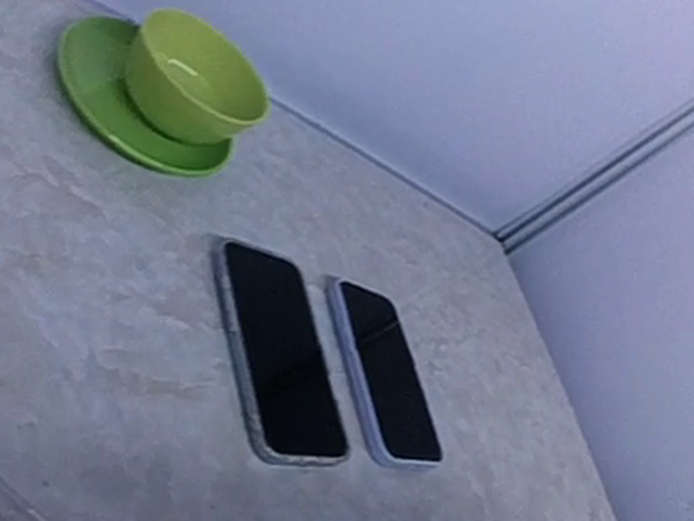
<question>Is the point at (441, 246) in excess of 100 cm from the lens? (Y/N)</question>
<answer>N.</answer>
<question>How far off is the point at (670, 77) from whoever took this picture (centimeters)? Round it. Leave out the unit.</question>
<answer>78</answer>
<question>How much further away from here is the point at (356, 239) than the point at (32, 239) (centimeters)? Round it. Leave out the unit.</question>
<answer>28</answer>
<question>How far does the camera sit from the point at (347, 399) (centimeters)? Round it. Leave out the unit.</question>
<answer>44</answer>
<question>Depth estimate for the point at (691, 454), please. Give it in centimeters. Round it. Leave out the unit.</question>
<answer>73</answer>
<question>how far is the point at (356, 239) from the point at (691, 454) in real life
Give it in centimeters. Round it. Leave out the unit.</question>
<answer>52</answer>
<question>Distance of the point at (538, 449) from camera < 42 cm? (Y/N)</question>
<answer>N.</answer>
